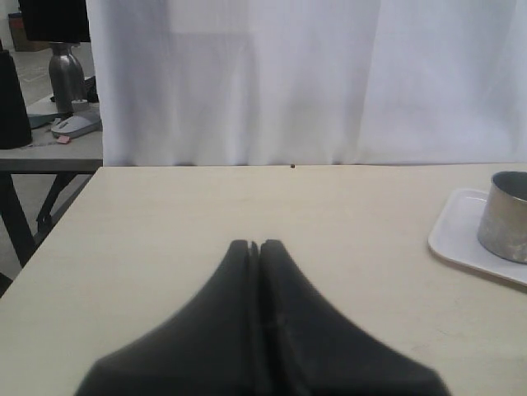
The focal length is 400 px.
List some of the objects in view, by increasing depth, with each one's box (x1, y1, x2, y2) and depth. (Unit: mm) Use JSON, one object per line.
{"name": "metal cup", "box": [478, 172, 527, 263], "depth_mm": 456}
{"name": "white tray", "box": [428, 189, 527, 285], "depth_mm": 498}
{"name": "white curtain", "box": [87, 0, 527, 165], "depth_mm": 610}
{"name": "black monitor", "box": [19, 0, 90, 43], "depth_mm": 733}
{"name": "computer mouse", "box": [51, 109, 102, 139], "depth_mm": 810}
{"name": "silver metal bottle", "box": [49, 43, 86, 113], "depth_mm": 897}

